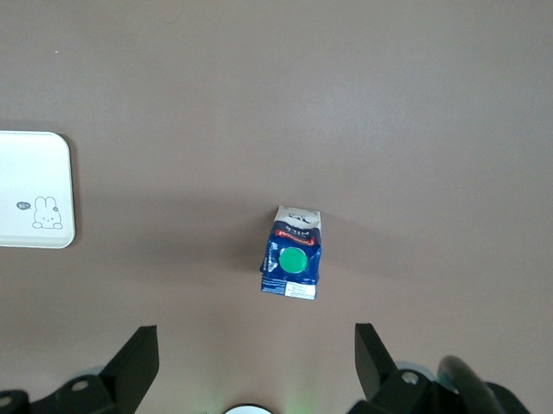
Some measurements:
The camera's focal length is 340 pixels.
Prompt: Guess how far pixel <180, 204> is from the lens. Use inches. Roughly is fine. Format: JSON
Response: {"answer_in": 24}

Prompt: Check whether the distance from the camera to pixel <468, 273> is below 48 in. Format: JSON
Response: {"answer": true}

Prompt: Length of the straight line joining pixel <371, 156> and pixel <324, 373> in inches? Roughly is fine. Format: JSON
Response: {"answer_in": 17}

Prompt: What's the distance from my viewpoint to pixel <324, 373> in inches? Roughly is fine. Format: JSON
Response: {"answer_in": 26}

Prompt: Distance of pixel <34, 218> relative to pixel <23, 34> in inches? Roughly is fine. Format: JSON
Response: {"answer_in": 13}

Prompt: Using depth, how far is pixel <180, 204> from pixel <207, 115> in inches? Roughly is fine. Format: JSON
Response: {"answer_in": 7}

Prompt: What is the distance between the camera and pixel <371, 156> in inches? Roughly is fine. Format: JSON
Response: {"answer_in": 23}

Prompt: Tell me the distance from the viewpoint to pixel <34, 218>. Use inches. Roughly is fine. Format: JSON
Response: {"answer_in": 25}

